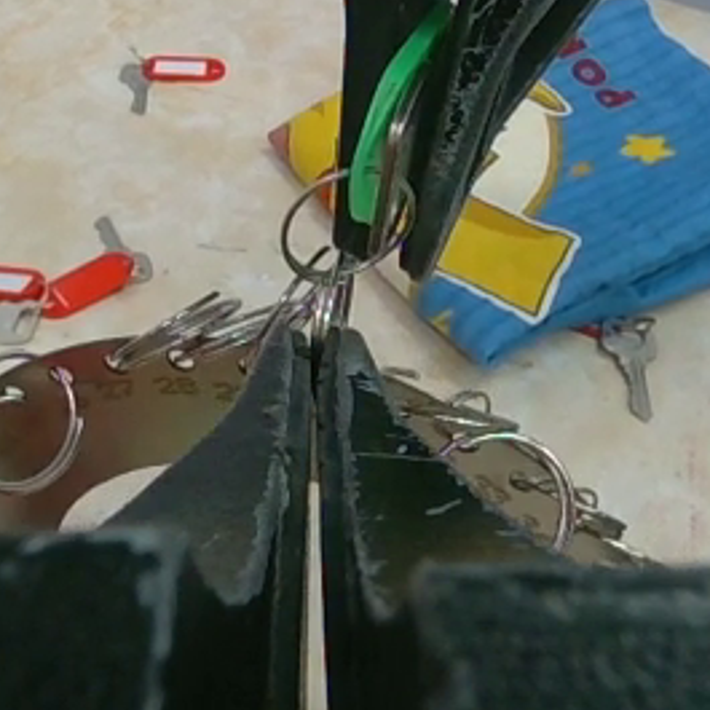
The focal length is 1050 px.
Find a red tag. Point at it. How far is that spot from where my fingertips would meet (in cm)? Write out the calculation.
Where the fingertips would meet: at (320, 356), depth: about 14.9 cm
Red tag: at (89, 285), depth: about 47.0 cm
Ahead = object depth - fingertip depth = 47.0 - 14.9 = 32.1 cm
Right of the fingertips: about -10.1 cm
Down from the fingertips: about 1.0 cm
Straight-line distance = sqrt(ahead^2 + right^2 + down^2) = sqrt(32.1^2 + (-10.1)^2 + 1.0^2) = 33.7 cm
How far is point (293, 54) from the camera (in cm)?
63.8
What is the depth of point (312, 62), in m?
0.63
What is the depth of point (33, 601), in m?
0.03
